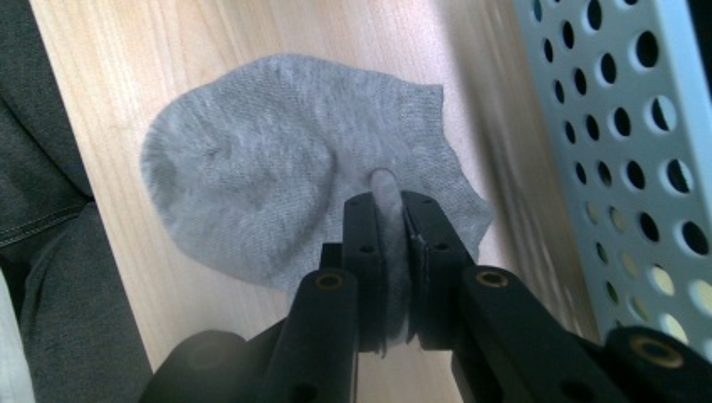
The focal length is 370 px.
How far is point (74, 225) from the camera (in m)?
0.289
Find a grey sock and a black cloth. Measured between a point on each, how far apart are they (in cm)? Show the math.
Grey sock: pixel (267, 146), depth ≈ 14.6 cm
Black cloth: pixel (88, 361), depth ≈ 26.0 cm
Difference across the image ≈ 20.9 cm
Depth difference = 26.0 − 14.6 = 11.4 cm
Straight-line distance = √(difference across the image² + depth difference²) = √(20.9² + 11.4²) = 23.8 cm
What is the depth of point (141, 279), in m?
0.173
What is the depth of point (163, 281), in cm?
17.2
